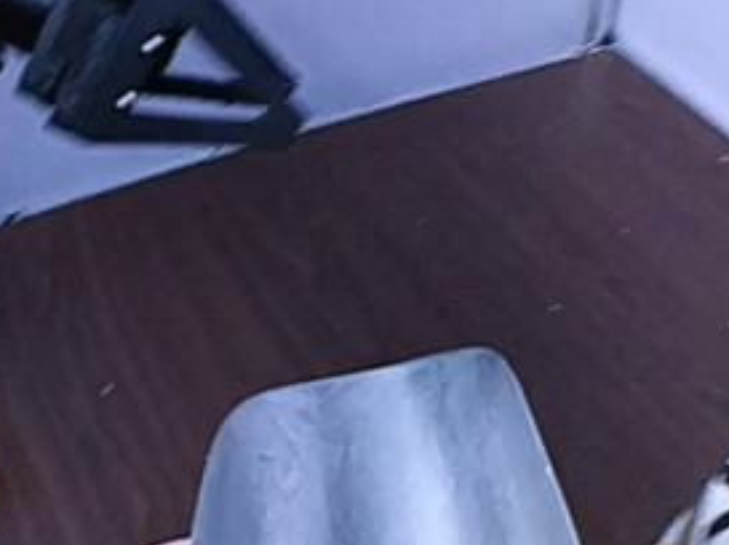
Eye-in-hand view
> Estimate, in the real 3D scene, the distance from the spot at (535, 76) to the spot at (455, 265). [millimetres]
Close to 289mm.
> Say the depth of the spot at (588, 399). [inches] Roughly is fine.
It's about 23in away.
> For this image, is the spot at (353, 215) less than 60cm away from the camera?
no
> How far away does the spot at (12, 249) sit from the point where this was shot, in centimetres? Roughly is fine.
It's about 68cm away.
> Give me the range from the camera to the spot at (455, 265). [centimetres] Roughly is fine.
Somewhere near 67cm.
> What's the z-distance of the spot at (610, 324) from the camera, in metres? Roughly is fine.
About 0.63m.
